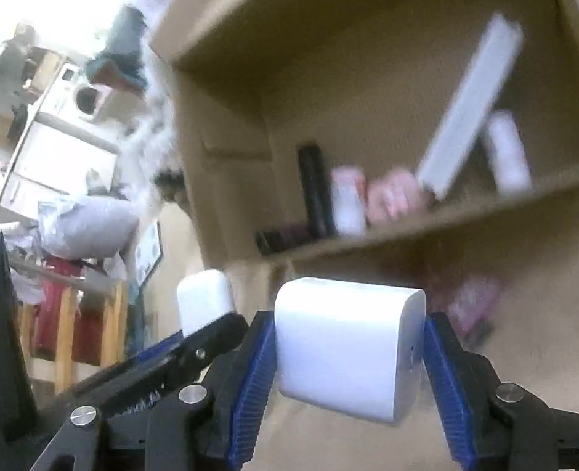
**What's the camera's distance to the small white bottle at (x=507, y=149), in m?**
About 0.202 m

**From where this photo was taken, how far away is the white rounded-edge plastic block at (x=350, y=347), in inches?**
About 4.0 in

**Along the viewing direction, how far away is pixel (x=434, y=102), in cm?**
About 24.9 cm

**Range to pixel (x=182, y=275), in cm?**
About 144.3 cm

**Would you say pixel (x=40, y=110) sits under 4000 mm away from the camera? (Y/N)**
Y

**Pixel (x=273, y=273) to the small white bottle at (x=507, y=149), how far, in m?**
About 0.228 m

